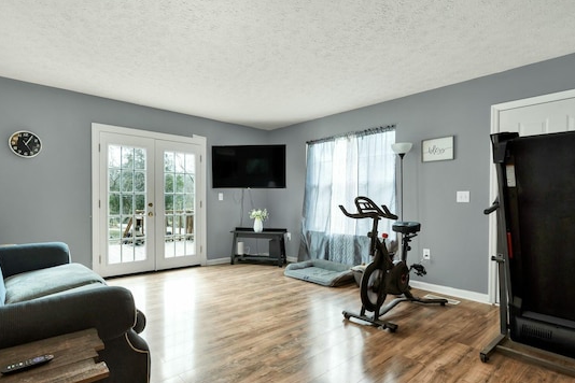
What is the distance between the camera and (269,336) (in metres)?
2.51

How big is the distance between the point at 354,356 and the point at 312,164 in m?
3.53

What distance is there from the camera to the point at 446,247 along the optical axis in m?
3.83

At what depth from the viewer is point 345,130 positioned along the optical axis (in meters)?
4.94

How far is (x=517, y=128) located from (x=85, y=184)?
497 cm

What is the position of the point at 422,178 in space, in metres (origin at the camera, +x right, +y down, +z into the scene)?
(1.65, -0.16, 4.06)

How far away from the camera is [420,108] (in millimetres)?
4120

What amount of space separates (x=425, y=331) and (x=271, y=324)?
4.21ft

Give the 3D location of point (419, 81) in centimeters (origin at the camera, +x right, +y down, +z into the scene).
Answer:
(146, -122, 376)

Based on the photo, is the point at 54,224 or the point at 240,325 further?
the point at 54,224

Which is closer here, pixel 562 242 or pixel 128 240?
pixel 562 242

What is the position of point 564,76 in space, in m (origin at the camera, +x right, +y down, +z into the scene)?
(2.54, -1.05, 3.16)

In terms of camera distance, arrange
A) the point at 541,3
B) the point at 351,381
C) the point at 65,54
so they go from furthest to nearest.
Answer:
the point at 65,54 → the point at 541,3 → the point at 351,381

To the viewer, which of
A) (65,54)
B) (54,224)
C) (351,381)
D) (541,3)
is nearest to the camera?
(351,381)

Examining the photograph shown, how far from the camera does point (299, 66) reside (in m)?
3.30

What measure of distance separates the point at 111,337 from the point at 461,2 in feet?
9.57

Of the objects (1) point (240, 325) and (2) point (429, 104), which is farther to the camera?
(2) point (429, 104)

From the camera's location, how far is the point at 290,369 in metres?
2.01

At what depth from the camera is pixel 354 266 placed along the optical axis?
4.62 m

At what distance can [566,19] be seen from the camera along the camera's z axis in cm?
254

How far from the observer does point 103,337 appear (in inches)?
56.7

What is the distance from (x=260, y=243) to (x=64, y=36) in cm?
421

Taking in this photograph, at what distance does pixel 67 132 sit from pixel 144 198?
1255 mm
